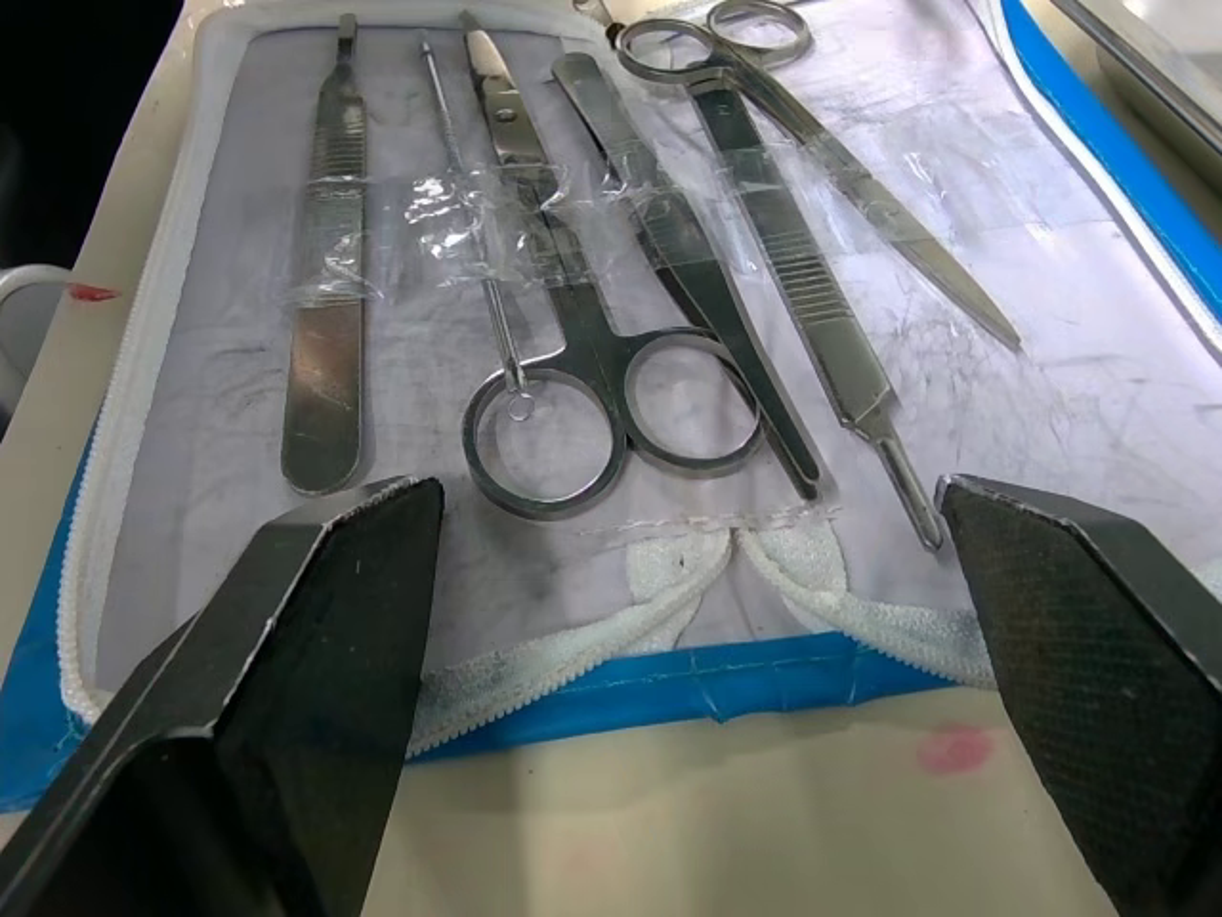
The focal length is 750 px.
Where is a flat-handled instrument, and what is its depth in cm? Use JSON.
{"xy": [327, 287], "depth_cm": 12.2}
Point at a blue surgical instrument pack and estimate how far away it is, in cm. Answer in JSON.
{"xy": [631, 409], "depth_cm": 10.8}
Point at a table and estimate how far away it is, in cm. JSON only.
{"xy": [764, 805], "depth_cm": 8.1}
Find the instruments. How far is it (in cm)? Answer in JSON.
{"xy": [571, 295], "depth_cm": 12.1}
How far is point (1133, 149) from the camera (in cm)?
14.6
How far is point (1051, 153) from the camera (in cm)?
14.4
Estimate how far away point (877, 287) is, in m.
0.125
